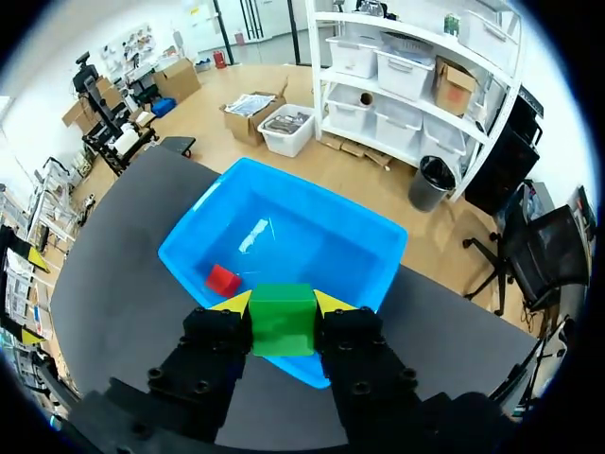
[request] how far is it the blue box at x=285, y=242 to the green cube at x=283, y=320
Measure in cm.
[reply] Looks like 16.8 cm.
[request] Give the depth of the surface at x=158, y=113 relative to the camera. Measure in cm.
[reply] Around 205.5 cm.
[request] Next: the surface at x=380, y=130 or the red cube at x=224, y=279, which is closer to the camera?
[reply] Closer: the red cube at x=224, y=279
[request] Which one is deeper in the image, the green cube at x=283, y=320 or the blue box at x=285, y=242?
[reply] the blue box
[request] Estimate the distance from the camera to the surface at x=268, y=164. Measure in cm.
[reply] Depth: 137.7 cm.
